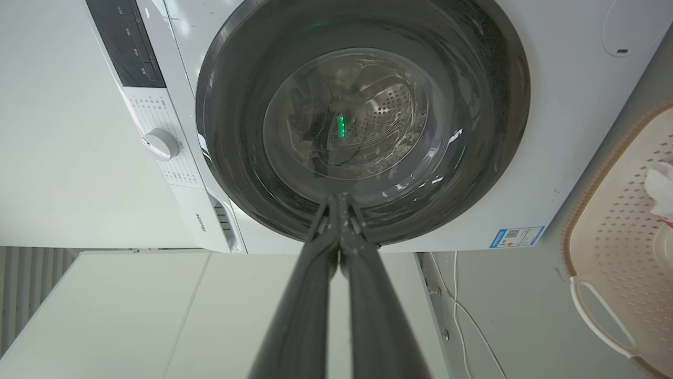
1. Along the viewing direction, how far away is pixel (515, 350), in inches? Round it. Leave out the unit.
28
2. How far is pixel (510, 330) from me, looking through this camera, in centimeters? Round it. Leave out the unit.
74
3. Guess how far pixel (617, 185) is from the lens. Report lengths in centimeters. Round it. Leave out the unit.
35
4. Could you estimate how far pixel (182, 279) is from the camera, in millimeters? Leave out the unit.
1312
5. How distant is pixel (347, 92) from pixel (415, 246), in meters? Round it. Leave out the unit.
0.36
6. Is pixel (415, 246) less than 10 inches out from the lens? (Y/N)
N
